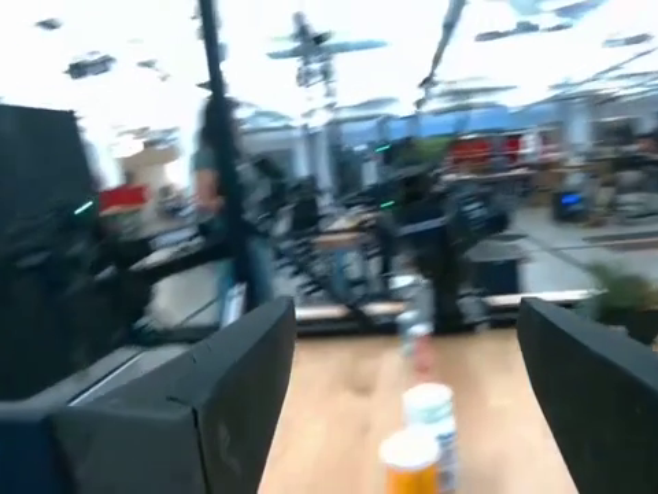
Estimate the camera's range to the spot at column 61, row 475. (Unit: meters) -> 0.039 meters
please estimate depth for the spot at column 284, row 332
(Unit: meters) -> 0.096 meters
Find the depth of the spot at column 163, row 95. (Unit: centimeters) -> 447.8 centimeters
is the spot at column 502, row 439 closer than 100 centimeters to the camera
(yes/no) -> yes
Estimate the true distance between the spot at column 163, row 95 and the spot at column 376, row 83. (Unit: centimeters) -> 213.0 centimeters
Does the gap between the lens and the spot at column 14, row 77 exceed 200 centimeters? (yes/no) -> yes
